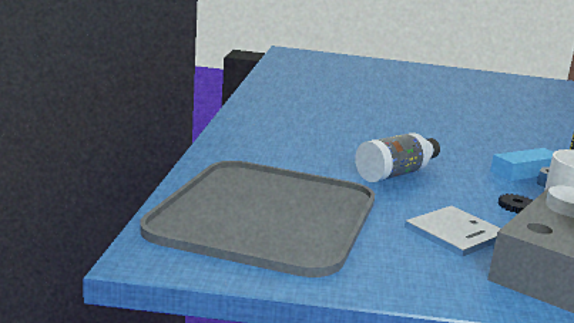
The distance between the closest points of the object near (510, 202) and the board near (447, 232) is 2.9 in.
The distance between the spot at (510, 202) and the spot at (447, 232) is 5.9 in.
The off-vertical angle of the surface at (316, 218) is 90°.
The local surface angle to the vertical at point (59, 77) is 0°.
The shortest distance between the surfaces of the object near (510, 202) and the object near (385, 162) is 4.5 in.
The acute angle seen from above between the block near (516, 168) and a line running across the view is 29°.
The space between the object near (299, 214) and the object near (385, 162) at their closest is 1.4 in.
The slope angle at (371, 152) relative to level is 89°.
